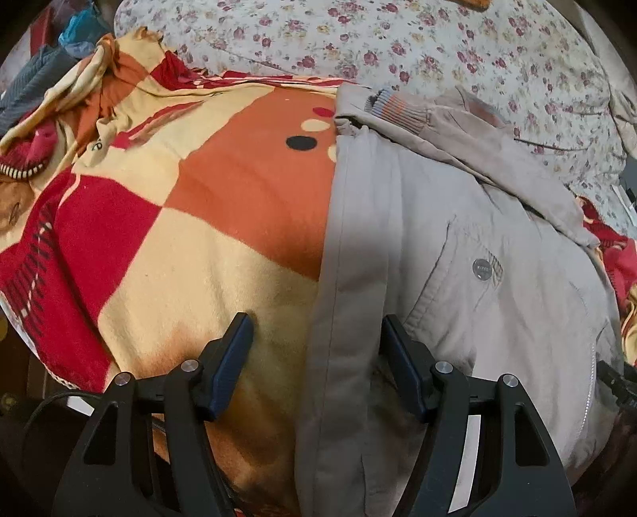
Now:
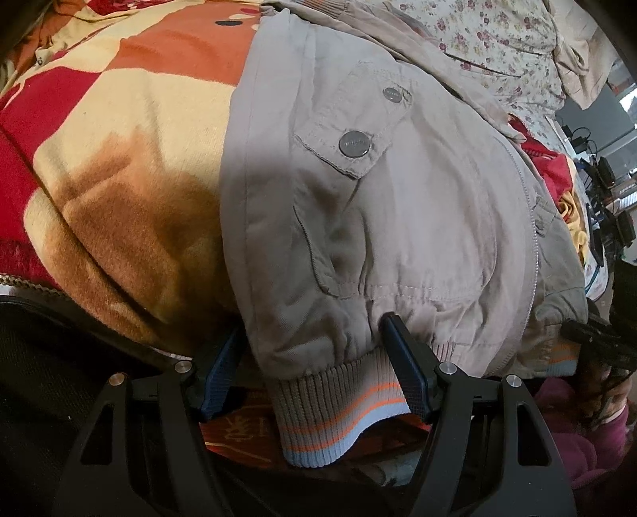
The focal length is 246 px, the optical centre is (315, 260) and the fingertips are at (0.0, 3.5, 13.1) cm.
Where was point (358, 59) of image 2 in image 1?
[447, 214]
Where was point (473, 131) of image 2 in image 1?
[556, 296]
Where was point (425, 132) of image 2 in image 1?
[509, 313]
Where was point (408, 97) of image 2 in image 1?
[498, 270]
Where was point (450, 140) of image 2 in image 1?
[532, 321]
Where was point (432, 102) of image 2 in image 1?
[521, 265]
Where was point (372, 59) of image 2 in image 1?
[461, 203]
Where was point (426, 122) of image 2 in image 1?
[513, 301]
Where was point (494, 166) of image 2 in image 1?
[567, 341]
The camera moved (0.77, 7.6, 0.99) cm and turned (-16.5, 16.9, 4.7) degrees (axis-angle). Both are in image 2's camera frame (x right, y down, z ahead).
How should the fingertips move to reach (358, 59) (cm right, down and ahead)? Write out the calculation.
In image 1: (447, 214)
Lens distortion: too large to triangulate
Estimated depth ≈ 13.9 cm
Right of the camera ≈ 3.3 cm
Down from the camera ≈ -15.5 cm
Offset = (right, down, depth) - fingertips = (3.3, -15.5, 13.9) - (0.0, 3.5, 13.1) = (3.3, -19.0, 0.8) cm
Would the fingertips close on that exact spot? no
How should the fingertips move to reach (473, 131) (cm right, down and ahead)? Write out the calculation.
In image 1: (556, 296)
Lens distortion: too large to triangulate
Estimated depth ≈ 14.2 cm
Right of the camera ≈ 12.2 cm
Down from the camera ≈ -10.0 cm
Offset = (right, down, depth) - fingertips = (12.2, -10.0, 14.2) - (0.0, 3.5, 13.1) = (12.2, -13.5, 1.1) cm
Would the fingertips close on that exact spot? no
